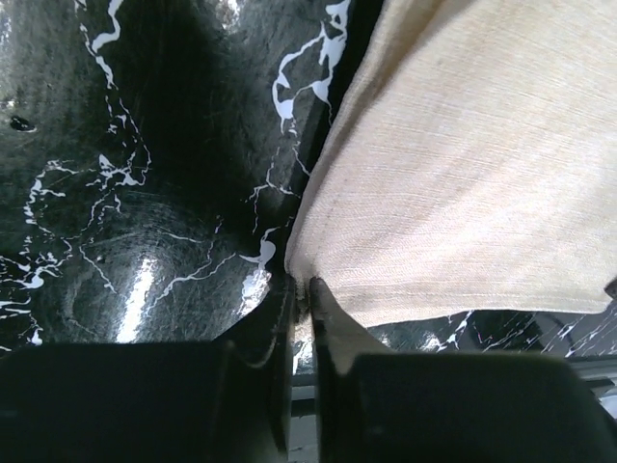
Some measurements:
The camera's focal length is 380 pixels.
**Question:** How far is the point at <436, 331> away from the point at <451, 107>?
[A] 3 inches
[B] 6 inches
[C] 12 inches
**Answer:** [B] 6 inches

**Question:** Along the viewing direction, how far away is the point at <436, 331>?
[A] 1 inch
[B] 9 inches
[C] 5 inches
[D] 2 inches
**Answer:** [B] 9 inches

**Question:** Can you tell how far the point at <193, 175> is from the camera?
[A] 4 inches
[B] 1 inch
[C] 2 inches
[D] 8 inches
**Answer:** [A] 4 inches

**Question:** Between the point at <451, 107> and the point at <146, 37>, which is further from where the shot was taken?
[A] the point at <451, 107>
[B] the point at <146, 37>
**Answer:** [A] the point at <451, 107>

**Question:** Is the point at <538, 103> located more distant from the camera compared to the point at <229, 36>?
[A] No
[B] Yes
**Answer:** [B] Yes

